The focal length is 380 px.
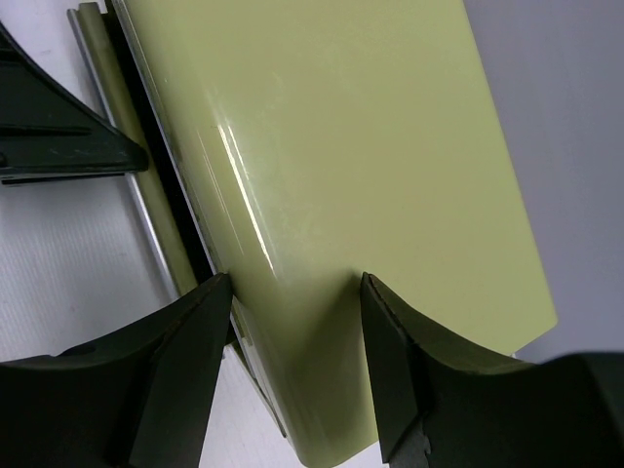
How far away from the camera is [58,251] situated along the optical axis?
29.3 cm

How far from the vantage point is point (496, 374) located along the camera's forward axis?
4.3 centimetres

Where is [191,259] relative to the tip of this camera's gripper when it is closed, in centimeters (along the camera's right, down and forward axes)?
(-6.8, -0.4, 8.7)

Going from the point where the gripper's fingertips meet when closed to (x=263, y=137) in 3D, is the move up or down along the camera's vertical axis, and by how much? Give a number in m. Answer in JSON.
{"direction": "up", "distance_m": 0.054}

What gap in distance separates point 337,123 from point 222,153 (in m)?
0.046

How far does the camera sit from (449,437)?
2.42 inches

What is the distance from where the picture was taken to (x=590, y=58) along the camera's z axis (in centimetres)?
29.6

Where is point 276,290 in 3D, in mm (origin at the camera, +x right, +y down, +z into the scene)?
(-13, 18, 139)

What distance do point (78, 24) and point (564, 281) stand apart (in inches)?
17.87

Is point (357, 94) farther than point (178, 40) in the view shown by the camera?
Yes

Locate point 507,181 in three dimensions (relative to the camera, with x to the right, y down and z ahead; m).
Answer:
(0.091, -0.027, 0.177)

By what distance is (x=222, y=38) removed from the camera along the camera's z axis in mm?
135

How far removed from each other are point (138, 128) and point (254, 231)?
0.505ft

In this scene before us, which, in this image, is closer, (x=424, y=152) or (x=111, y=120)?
(x=424, y=152)

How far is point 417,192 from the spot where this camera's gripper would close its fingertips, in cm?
6.3

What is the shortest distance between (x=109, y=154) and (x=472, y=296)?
0.696 ft

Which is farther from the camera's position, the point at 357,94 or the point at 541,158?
the point at 541,158

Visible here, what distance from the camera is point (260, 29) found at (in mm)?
139

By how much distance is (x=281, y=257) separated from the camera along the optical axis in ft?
0.459

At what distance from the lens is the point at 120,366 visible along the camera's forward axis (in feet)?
0.206

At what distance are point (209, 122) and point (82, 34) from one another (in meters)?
0.181

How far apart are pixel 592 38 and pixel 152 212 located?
34.8 centimetres

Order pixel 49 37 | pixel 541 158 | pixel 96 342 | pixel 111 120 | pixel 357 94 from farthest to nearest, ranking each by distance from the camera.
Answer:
pixel 541 158 > pixel 49 37 > pixel 111 120 > pixel 357 94 > pixel 96 342

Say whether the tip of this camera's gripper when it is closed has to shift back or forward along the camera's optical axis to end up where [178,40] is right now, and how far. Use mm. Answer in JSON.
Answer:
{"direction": "back", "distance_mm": 18}

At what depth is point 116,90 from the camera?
241 millimetres

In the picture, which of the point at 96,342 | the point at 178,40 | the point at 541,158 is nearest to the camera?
the point at 96,342

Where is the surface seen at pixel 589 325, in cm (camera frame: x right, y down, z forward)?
(26.3, 8.1, 35.9)
